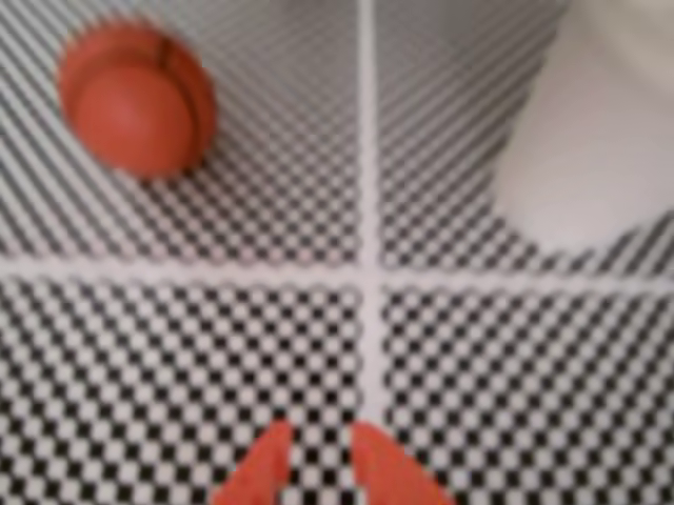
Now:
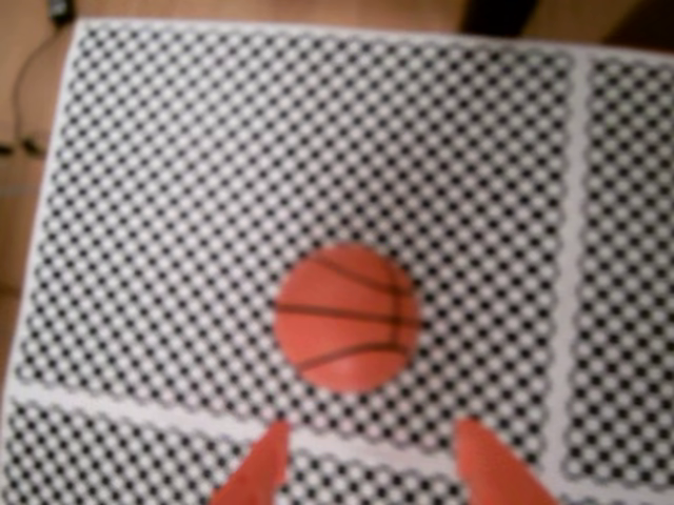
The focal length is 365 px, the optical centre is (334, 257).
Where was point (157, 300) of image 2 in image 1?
out of view
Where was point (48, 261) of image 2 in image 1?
out of view
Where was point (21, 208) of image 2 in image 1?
out of view
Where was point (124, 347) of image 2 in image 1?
out of view
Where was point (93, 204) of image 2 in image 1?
out of view
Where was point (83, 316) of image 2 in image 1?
out of view
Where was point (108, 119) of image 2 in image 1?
out of view
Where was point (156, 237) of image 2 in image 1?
out of view
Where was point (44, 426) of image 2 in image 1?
out of view
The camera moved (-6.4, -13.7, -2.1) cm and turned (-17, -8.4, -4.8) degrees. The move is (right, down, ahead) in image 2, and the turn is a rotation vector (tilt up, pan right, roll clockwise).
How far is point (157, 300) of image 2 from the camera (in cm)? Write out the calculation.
Same point in image 1: out of view, so can't triangulate
Estimated depth ~ 19.2 cm
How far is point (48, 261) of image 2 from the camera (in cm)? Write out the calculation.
Same point in image 1: out of view, so can't triangulate
Estimated depth ~ 19.4 cm
